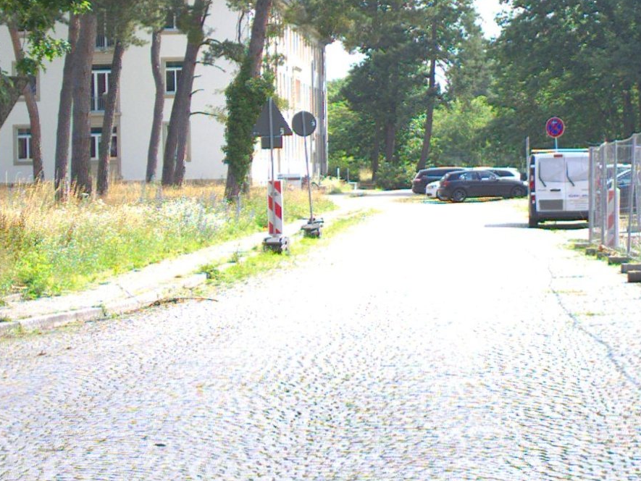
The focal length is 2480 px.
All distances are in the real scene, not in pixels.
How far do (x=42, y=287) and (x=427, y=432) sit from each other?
52.4 feet

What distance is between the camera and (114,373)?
19.1 metres

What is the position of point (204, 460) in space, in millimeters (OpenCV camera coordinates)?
(-613, 1158, 13165)

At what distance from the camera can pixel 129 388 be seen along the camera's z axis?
17.7m

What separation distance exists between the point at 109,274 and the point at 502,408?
760 inches

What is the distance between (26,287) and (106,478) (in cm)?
1726

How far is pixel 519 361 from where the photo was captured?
1910 centimetres

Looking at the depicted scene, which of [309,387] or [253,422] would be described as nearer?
[253,422]

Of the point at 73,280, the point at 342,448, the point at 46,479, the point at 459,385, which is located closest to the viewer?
the point at 46,479

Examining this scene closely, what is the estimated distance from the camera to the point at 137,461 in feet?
43.2

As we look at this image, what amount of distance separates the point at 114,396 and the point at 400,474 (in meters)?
4.94

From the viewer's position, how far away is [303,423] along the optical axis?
49.9ft

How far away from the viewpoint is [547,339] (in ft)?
70.9

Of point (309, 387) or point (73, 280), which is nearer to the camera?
point (309, 387)

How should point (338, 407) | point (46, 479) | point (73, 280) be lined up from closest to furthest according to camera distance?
point (46, 479) → point (338, 407) → point (73, 280)

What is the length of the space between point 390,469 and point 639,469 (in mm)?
1264

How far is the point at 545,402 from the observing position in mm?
16057

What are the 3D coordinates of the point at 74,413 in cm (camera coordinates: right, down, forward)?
(-157, 110, 1583)

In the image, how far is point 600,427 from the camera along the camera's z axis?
14703mm

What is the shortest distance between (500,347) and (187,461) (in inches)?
310

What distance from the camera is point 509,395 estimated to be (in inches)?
654

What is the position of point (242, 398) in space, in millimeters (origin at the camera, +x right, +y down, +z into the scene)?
(-530, 1065, 16849)

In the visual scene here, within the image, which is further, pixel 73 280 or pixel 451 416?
pixel 73 280
